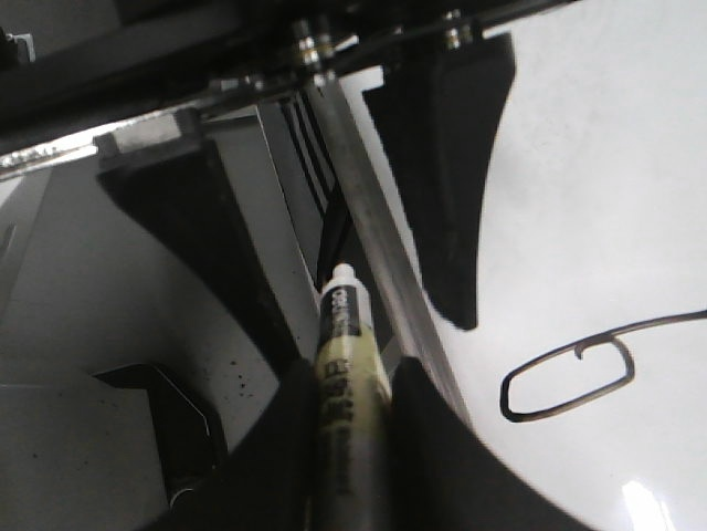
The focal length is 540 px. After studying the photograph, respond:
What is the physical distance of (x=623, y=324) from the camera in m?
0.22

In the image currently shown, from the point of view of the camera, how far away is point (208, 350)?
105.3 cm

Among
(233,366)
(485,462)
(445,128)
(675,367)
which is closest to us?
(485,462)

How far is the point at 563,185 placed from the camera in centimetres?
24.5

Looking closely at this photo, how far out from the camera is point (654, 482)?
0.21 meters

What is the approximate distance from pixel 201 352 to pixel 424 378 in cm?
100.7

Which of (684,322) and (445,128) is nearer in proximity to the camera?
(445,128)

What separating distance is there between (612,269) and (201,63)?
19.1 cm

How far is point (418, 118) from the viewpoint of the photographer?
14.1cm

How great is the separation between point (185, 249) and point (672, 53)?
0.720 feet

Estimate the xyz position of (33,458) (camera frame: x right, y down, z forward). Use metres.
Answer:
(-0.340, 0.214, 0.571)

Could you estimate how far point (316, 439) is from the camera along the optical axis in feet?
0.29

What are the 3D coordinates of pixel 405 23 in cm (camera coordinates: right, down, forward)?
(1.1, -5.3, 12.5)

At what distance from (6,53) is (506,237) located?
0.673ft

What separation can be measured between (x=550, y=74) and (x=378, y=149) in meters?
0.10

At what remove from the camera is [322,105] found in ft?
1.07

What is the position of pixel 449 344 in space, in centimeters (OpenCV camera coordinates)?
(4.4, 4.3, 25.9)

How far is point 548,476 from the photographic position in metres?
0.23

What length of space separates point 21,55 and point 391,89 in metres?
0.09

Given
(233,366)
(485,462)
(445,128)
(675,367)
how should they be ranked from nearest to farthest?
(485,462), (445,128), (675,367), (233,366)

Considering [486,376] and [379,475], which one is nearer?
[379,475]

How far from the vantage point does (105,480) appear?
2.149ft

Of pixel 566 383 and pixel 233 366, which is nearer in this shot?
pixel 566 383
